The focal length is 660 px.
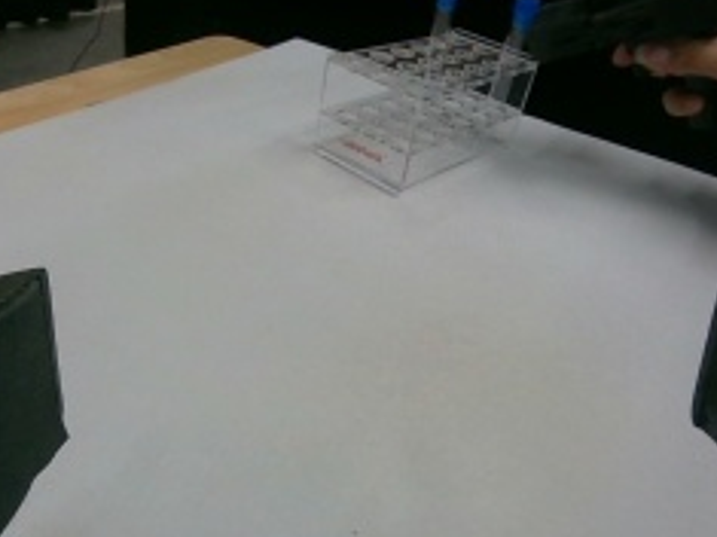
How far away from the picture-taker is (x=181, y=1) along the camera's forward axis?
1.466 m

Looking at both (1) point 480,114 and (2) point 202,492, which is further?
(1) point 480,114

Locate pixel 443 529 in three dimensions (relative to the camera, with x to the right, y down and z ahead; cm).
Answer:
(3.1, 9.6, 24.5)

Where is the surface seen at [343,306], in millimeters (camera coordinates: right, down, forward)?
(-9, 20, 341)

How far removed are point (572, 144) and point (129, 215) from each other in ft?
1.271

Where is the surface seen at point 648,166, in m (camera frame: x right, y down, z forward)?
(0.244, -0.087, 0.577)

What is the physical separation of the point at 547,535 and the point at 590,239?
245mm

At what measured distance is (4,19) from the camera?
224.6 cm

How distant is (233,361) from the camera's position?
293mm

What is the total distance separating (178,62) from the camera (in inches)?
25.22

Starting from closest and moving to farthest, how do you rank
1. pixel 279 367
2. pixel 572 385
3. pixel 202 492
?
pixel 202 492 < pixel 279 367 < pixel 572 385

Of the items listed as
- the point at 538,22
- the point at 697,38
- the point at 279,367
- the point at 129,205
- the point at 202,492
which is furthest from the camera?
the point at 538,22

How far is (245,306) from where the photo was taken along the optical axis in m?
0.326

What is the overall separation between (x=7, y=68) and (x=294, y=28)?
4.060 feet

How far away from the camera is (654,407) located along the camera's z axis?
323mm

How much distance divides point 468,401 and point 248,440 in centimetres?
10.2

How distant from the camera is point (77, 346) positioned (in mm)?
283

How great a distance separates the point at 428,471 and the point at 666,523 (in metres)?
0.096

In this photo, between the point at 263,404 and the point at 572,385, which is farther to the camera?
the point at 572,385

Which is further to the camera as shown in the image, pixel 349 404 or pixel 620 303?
pixel 620 303

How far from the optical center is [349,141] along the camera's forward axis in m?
0.489

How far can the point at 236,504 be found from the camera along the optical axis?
0.235 m

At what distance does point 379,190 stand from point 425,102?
6.6 centimetres
